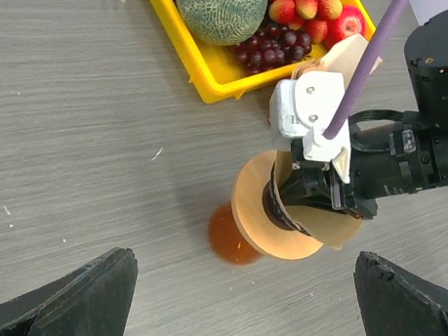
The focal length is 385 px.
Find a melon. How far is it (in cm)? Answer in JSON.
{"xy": [220, 4], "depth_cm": 46.2}
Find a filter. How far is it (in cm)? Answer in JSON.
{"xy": [345, 229], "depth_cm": 36.9}
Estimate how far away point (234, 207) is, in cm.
38.5
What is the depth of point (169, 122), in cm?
53.1
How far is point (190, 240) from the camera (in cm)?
50.0
